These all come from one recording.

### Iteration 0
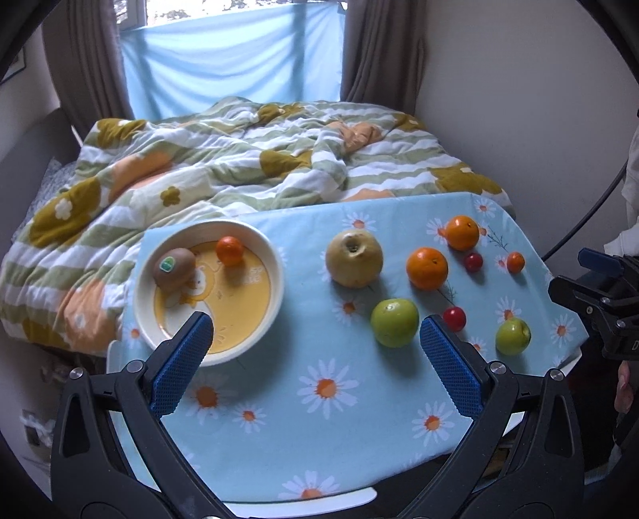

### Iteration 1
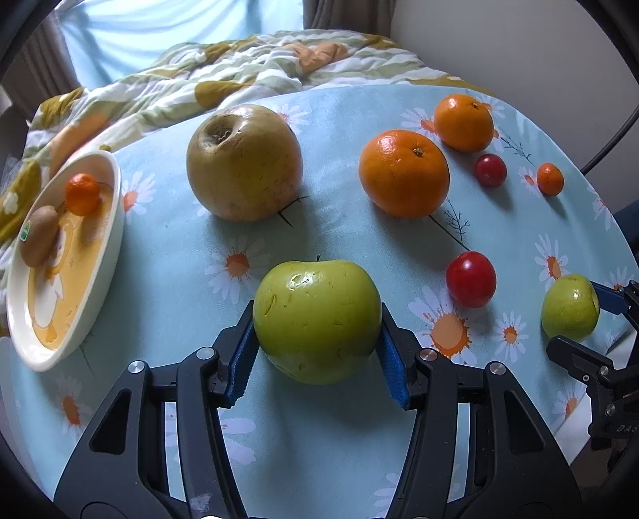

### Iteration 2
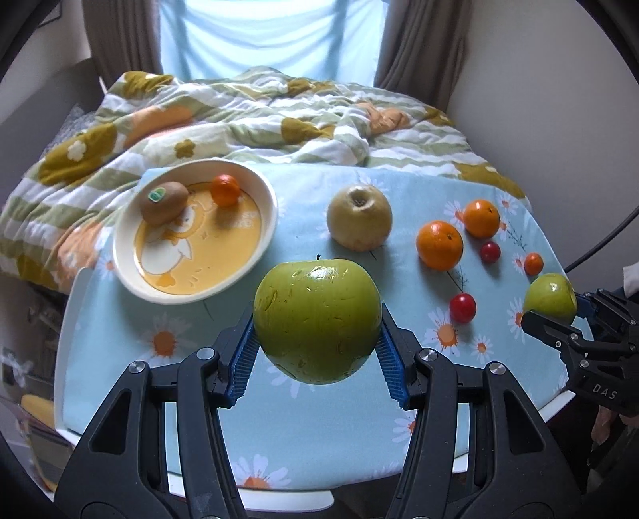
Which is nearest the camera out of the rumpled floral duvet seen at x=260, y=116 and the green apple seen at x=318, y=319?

the green apple

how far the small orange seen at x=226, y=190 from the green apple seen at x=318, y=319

8.9 inches

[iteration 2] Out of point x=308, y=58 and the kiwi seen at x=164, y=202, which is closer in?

the kiwi seen at x=164, y=202

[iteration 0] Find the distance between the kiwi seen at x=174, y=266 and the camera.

10.5 inches

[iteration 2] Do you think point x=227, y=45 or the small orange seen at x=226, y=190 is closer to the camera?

the small orange seen at x=226, y=190

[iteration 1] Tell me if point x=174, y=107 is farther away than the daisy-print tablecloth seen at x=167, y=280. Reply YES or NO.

YES

